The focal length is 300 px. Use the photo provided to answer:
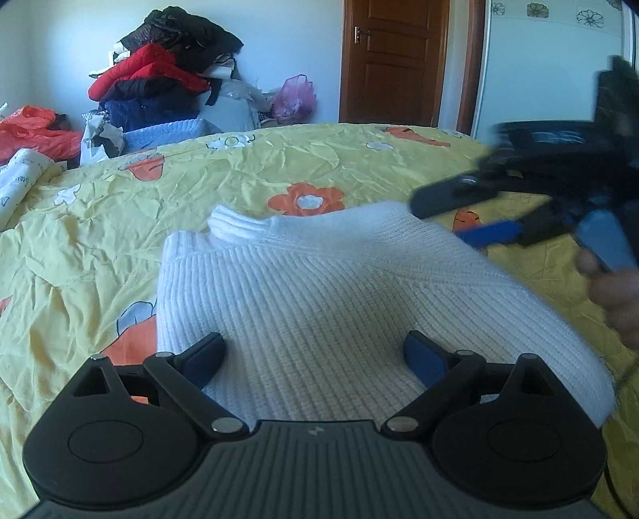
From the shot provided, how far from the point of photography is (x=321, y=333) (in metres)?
0.144

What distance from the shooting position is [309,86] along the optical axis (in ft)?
5.682

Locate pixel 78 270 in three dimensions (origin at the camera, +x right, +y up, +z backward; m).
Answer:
(-0.249, -0.004, -0.241)

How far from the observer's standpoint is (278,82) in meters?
1.880

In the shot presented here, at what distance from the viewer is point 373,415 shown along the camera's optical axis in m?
0.109

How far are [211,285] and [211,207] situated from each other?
0.202 m

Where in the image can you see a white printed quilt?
(20, 180)

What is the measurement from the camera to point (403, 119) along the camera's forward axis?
2193 millimetres

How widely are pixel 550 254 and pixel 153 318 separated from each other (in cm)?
42.9

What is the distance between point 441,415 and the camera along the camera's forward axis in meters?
0.064

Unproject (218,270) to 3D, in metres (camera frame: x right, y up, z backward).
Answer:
(-0.064, -0.002, -0.189)

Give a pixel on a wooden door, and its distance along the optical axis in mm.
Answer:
[395, 60], 1863 mm

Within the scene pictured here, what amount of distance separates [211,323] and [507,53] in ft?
4.657

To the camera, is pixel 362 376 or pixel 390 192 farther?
pixel 390 192

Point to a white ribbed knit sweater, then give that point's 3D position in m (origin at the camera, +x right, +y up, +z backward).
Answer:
(319,287), at (0.002, -0.012, -0.170)

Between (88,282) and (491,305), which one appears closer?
(491,305)

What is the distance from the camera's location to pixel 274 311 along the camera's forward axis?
0.155 m

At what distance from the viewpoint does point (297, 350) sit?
13.6 cm

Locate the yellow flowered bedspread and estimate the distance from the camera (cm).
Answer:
[280,167], 43.6 cm

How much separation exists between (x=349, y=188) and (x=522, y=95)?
41.82 inches

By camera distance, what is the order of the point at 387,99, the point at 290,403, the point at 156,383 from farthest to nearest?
the point at 387,99 > the point at 290,403 > the point at 156,383
